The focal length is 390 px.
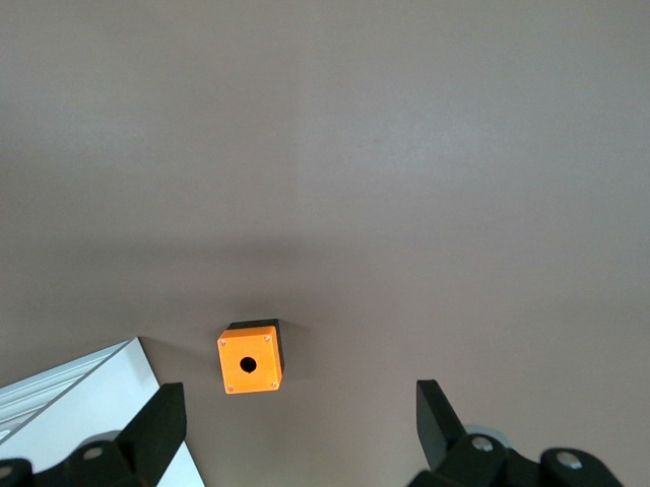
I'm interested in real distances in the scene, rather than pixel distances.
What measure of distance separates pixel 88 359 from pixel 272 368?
0.856 ft

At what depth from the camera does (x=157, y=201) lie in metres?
0.55

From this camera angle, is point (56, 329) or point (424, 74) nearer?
point (424, 74)

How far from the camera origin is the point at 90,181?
544 millimetres

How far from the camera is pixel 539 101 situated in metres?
0.51

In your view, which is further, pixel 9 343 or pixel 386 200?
pixel 9 343

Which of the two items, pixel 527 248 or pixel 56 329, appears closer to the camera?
pixel 527 248

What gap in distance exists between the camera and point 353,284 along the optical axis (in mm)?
552

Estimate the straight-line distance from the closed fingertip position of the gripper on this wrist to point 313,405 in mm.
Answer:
454

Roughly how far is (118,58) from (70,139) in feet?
0.42

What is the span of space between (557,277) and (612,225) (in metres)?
0.10

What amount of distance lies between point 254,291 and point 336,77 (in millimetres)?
312

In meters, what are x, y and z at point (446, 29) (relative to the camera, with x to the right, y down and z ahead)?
(0.152, -0.276, 0.499)

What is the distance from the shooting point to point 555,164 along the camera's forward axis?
51.9cm

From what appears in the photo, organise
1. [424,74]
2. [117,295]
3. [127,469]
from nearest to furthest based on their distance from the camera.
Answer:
1. [127,469]
2. [424,74]
3. [117,295]

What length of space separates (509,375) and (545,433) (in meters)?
0.11

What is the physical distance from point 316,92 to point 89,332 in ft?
1.56

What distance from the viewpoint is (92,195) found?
54.7cm

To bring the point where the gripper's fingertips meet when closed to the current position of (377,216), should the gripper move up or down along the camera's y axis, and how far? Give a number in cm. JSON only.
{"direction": "up", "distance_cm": 9.9}

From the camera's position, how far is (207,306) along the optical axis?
22.22 inches

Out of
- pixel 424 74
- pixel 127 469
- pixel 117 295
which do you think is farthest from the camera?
pixel 117 295

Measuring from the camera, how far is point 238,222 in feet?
1.79

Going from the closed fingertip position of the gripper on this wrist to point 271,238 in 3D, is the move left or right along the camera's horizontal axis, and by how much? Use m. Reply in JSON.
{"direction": "left", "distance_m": 0.067}

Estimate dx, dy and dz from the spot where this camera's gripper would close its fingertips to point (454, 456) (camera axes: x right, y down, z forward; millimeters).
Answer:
(44, -5, -62)

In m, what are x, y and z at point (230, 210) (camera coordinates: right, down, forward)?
(-0.134, -0.048, 0.543)

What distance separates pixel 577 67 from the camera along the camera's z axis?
19.70 inches

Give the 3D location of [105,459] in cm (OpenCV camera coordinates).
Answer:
(-5.7, 5.5, 10.1)
